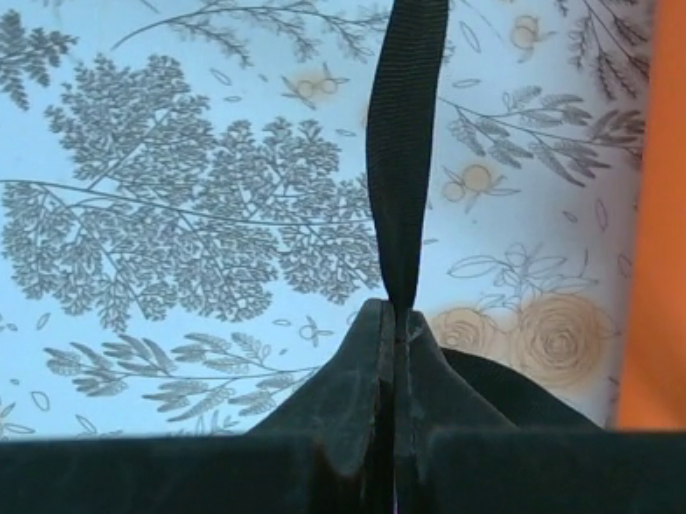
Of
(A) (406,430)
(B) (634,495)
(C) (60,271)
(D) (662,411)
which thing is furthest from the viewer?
(C) (60,271)

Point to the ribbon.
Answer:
(410, 72)

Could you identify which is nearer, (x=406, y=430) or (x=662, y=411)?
(x=406, y=430)

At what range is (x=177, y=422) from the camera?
284mm

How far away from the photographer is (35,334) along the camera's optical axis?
278 millimetres

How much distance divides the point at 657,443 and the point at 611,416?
0.934 feet

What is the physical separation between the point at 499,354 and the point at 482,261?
40 millimetres

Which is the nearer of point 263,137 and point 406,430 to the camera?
point 406,430

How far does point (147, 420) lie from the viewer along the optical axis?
0.284 meters

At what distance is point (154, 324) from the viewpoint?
0.279m

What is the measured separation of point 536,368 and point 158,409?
0.157 meters

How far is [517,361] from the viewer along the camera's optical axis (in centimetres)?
28.8

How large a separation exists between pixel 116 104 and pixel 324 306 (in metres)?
0.114

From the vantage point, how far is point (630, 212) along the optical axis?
0.927 feet

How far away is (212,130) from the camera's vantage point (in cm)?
27.1

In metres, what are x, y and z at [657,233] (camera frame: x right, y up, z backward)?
(0.114, 0.009, -0.242)

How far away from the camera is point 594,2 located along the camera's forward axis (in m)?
0.272

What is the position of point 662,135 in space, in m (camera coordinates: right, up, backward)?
(0.113, 0.043, -0.234)
